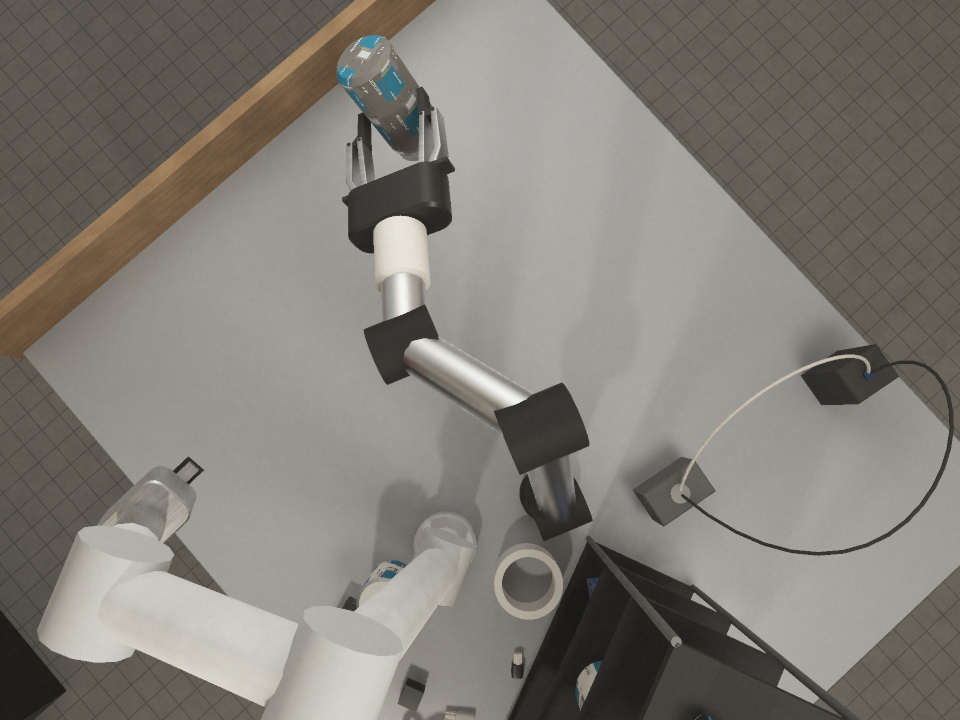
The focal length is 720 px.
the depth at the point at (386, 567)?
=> 101.0 cm.
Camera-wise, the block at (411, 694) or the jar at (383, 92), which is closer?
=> The jar.
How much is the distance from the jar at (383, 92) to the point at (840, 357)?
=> 65.5 cm.
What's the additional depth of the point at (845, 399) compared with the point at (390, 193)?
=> 22.4 cm.
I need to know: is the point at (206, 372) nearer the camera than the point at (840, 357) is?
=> Nope.
